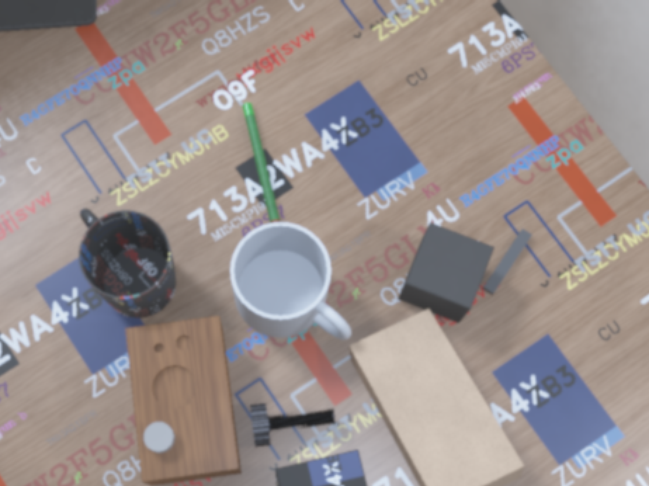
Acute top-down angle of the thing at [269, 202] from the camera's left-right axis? 76°
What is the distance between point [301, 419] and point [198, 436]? 10 centimetres
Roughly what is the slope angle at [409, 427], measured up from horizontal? 16°
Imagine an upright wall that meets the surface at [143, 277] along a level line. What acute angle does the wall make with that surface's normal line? 0°
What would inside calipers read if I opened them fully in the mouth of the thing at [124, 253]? 7 centimetres
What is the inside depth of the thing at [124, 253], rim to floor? 9 centimetres
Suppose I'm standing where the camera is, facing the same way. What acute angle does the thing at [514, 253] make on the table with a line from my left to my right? 57°
